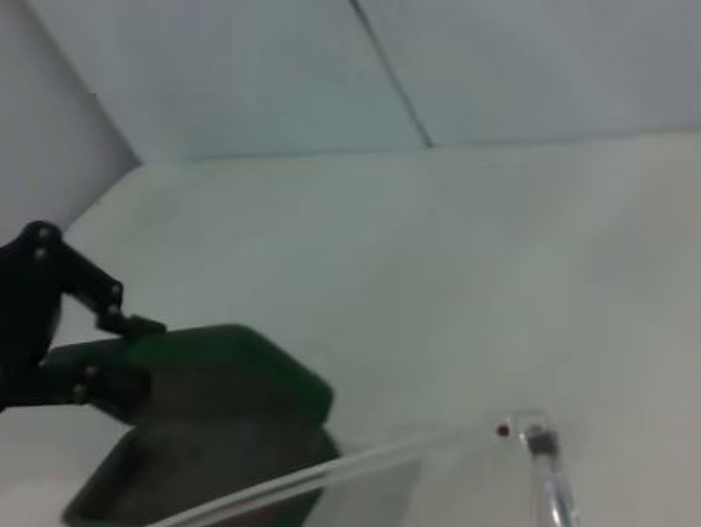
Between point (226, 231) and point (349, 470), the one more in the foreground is point (349, 470).
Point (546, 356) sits 53 cm from the camera.
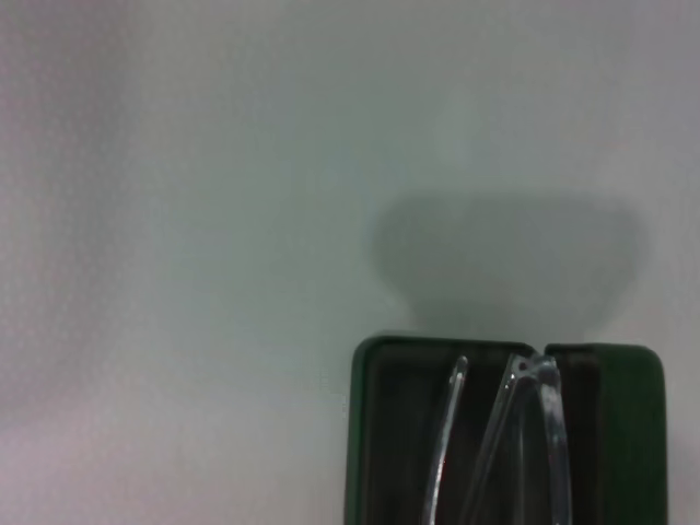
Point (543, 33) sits 27 cm from the camera.
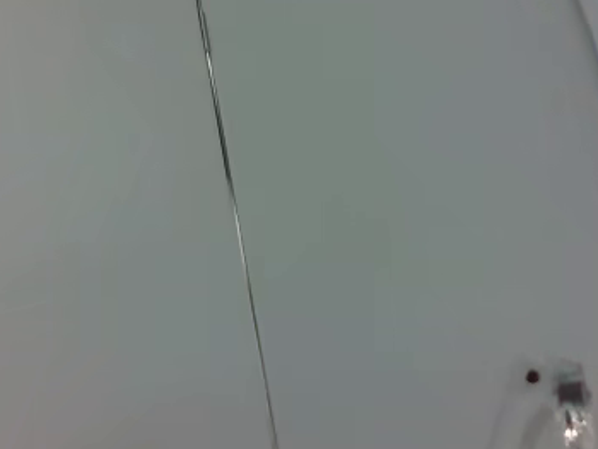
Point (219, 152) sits 90 cm from the camera.
